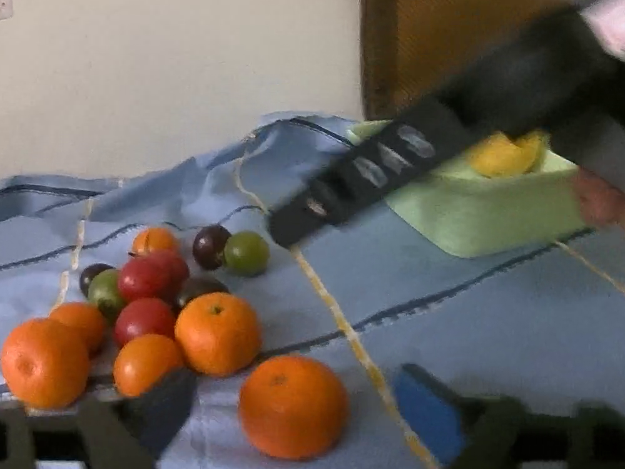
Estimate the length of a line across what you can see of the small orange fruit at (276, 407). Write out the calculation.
True span ~ 3.4 cm
Edge pixels: (238, 407), (348, 407)
Apparent span = 348 - 238 = 110 px
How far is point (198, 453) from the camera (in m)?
0.159
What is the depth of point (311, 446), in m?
0.139
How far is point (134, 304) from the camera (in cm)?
20.4
